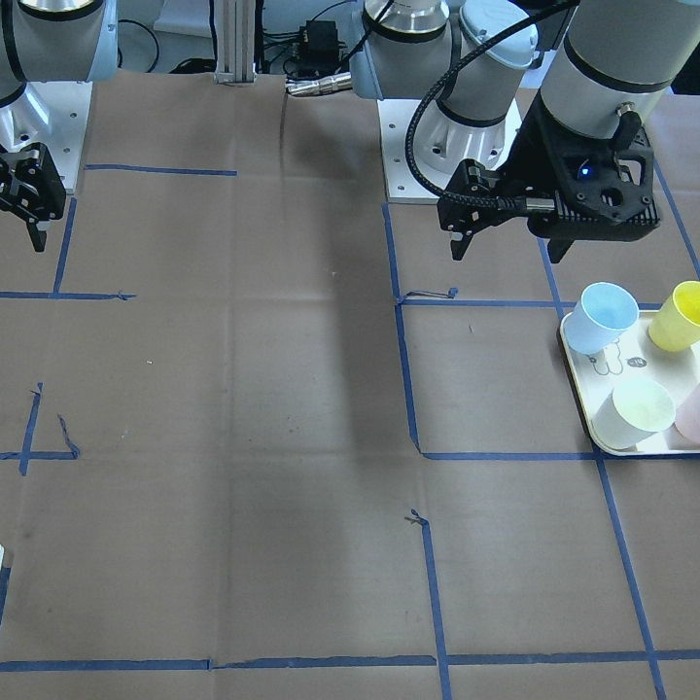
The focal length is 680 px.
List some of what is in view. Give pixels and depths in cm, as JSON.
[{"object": "aluminium frame post", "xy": [235, 18], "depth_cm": 108.7}]
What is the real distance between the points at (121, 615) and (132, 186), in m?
0.64
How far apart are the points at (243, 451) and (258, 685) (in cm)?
26.9
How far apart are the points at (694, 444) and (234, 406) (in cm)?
60.3
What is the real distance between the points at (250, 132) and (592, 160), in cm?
76.8
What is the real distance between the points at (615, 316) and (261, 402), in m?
0.50
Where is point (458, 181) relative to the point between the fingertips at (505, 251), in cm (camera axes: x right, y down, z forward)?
-6.3, -4.6, -7.5
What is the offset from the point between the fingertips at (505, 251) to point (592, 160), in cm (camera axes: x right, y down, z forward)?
0.6, -3.7, -16.4
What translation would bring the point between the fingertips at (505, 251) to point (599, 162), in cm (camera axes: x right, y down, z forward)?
0.9, -3.4, -16.8
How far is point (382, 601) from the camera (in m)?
0.78
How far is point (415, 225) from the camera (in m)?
1.05
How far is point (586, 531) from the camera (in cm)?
82.8
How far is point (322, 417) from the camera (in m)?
0.89
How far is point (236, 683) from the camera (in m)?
0.73
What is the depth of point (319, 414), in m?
0.89
